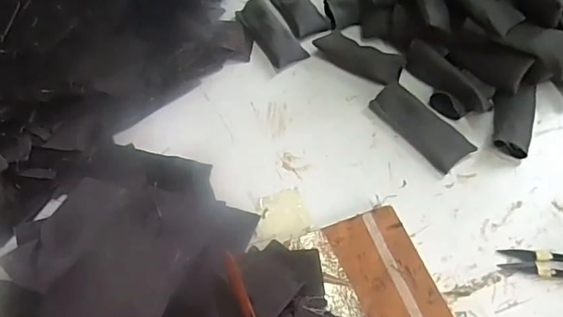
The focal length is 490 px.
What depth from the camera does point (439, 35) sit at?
1.701 feet

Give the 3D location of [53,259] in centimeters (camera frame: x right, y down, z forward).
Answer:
(-18.0, 7.9, 37.9)

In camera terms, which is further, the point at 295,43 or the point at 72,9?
the point at 295,43

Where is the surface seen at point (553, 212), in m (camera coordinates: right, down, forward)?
(0.251, 0.050, 0.456)

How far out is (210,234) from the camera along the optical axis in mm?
412

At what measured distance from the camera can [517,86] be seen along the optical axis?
49.2 centimetres

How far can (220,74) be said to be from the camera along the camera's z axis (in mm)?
542

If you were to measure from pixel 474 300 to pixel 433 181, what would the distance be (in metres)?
0.114

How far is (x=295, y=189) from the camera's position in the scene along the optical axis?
0.472 meters

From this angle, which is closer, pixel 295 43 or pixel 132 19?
pixel 132 19

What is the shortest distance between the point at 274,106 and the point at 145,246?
208 mm

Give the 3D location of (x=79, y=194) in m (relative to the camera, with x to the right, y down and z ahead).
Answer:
(-0.182, 0.033, 0.433)

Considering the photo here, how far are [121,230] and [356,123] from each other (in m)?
0.255

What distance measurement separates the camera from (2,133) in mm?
447

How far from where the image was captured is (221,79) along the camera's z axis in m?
0.538

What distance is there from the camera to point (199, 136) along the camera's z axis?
1.644ft

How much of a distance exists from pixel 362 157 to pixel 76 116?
0.285 metres

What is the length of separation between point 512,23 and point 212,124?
31.2cm

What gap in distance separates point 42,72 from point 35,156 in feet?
0.264

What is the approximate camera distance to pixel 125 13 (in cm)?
49.1
